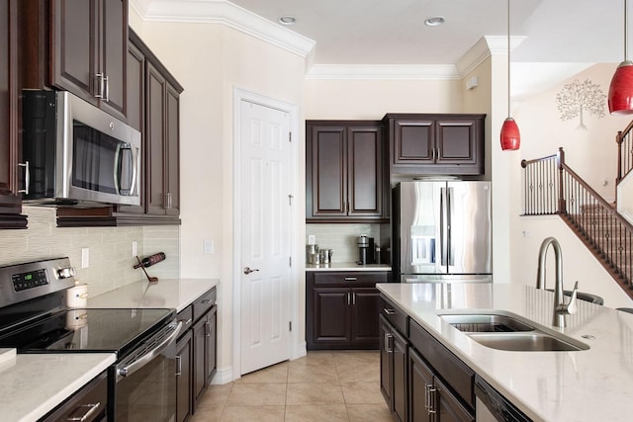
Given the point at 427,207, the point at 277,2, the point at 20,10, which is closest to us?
the point at 20,10

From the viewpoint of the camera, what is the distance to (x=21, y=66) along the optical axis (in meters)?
1.42

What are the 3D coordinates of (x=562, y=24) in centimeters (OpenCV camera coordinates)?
(236, -179, 396)

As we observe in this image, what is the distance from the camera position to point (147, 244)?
3.46 meters

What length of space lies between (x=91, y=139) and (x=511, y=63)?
5.03 metres

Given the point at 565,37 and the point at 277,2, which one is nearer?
the point at 277,2

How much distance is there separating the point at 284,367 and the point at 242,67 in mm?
2804

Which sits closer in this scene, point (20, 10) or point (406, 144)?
point (20, 10)

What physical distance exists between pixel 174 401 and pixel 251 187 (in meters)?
1.94

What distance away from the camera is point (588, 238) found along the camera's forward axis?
20.3ft

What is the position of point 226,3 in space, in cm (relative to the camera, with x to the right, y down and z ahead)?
(-77, -177, 352)

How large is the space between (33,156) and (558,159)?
25.2 ft

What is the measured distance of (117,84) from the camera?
81.2 inches

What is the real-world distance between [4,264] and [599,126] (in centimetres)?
962

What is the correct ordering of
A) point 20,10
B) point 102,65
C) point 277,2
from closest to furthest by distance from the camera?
point 20,10 < point 102,65 < point 277,2

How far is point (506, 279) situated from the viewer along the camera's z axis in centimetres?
431

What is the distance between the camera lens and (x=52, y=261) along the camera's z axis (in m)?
2.08

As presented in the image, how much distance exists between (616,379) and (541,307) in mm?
1030

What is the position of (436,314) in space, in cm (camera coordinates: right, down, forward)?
(60, 52, 208)

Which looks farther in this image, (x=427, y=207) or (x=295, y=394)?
(x=427, y=207)

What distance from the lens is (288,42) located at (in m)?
4.07

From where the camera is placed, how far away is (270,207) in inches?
154

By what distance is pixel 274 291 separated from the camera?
393 centimetres
